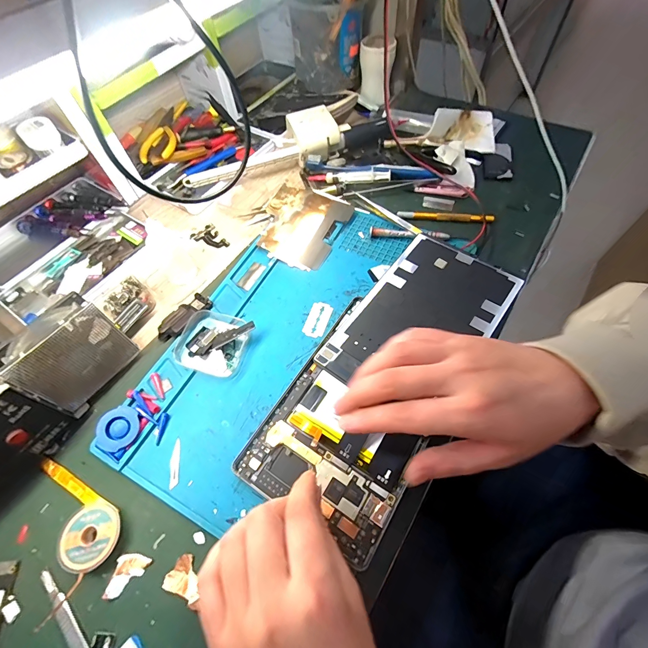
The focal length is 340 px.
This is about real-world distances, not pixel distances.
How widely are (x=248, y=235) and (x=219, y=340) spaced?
0.523 ft

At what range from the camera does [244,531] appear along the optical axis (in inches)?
7.67

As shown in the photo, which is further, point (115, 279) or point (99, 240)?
point (99, 240)

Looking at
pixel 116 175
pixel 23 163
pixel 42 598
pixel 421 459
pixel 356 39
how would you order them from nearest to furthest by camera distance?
pixel 421 459, pixel 42 598, pixel 23 163, pixel 116 175, pixel 356 39

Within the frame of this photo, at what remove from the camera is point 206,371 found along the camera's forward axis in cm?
32.5

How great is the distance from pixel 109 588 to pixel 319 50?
0.692 metres

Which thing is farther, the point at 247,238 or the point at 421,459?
the point at 247,238

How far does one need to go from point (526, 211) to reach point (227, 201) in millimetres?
385

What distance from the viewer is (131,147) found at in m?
0.497

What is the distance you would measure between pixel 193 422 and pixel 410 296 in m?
0.244

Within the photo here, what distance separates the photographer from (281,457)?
0.933ft

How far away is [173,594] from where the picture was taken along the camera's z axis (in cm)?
24.4

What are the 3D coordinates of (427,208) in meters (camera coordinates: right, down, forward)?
(0.135, -0.151, 0.438)

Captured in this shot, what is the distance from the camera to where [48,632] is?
234 mm

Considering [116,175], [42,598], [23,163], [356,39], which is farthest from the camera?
[356,39]

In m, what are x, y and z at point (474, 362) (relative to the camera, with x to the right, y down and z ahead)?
(0.097, 0.025, 0.216)

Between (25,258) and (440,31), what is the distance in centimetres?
65.0

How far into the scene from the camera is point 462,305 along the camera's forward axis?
340 millimetres

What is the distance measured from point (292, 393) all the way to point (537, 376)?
19.4cm

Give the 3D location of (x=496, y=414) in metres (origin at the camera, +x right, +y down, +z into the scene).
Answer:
(0.102, 0.054, 0.199)

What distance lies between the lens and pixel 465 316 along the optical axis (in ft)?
1.095

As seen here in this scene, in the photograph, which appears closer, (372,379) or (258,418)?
(372,379)

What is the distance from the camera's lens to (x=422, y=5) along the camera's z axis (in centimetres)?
45.0
